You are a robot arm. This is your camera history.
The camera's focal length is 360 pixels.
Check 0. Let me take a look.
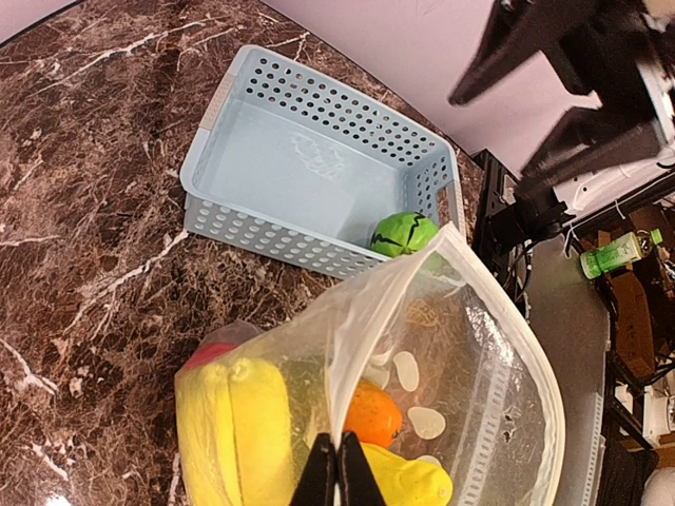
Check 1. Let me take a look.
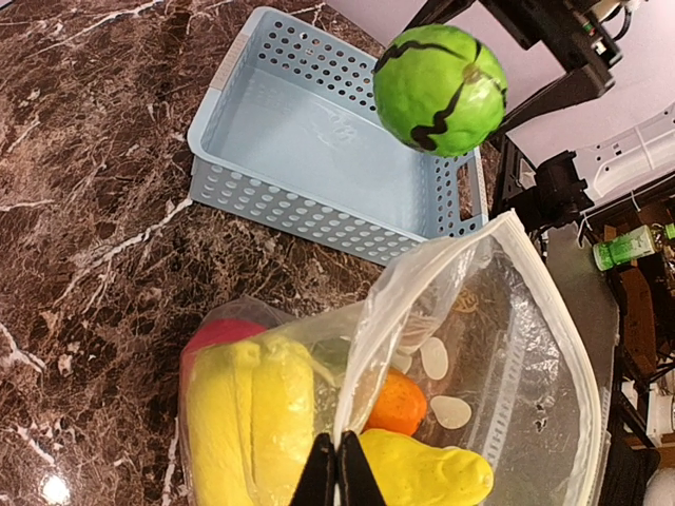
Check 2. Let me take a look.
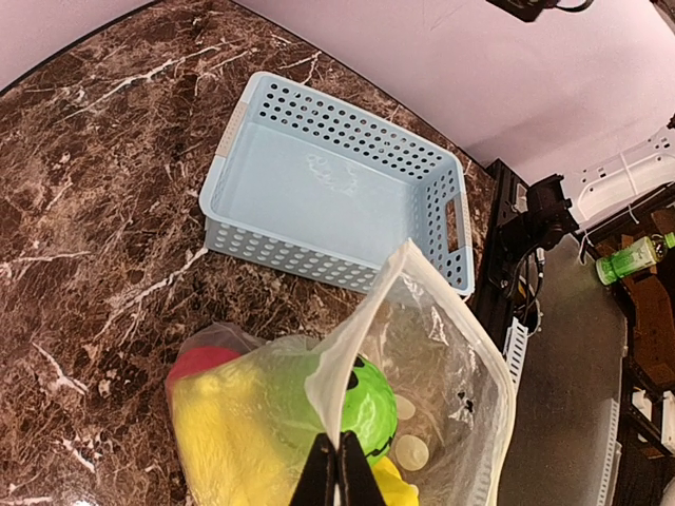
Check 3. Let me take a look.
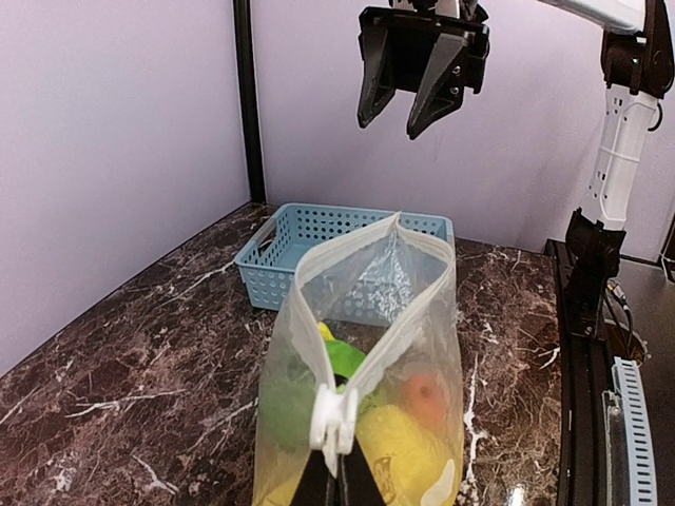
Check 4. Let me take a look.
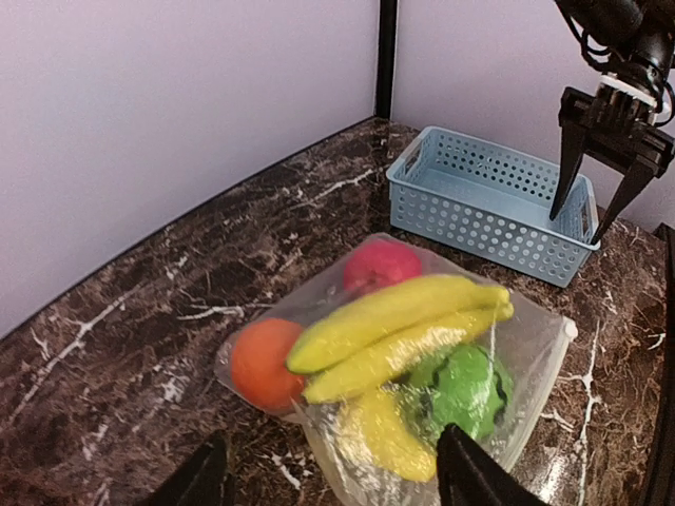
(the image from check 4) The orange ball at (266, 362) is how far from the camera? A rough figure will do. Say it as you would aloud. Twenty-five centimetres
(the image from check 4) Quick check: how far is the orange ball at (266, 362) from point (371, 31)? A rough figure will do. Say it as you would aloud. Seventy-seven centimetres
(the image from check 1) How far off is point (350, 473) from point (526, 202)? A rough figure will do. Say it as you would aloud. Fifty-one centimetres
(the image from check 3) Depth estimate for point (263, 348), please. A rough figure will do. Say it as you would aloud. Forty-five centimetres
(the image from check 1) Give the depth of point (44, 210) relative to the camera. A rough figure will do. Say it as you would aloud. Twenty-three centimetres
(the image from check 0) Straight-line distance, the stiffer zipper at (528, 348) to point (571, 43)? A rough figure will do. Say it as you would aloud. Sixteen centimetres
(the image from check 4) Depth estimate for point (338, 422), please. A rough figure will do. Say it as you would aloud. Twenty-three centimetres
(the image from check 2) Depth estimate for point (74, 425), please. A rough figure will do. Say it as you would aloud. Twenty-four centimetres
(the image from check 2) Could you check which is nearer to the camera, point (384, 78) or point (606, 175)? Point (606, 175)
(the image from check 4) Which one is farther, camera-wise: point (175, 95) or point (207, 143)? Point (207, 143)
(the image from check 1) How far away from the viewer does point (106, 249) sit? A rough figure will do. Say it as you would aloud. Twenty-five centimetres
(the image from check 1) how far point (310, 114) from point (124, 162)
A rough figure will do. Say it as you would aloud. Twenty-one centimetres
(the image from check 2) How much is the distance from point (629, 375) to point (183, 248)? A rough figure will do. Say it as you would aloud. Ninety-four centimetres
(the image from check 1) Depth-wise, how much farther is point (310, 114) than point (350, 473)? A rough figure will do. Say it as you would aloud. Thirty-two centimetres
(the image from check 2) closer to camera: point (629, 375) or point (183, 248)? Point (183, 248)
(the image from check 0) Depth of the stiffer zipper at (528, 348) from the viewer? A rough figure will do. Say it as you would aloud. Seventeen centimetres
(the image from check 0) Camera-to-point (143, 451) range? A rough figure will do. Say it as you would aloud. Twenty-four centimetres
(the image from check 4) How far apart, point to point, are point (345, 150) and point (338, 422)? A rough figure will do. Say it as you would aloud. Fifty-six centimetres
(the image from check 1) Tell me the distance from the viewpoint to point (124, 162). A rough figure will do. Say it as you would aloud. Twenty-eight centimetres
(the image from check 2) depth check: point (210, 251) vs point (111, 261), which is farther Point (210, 251)
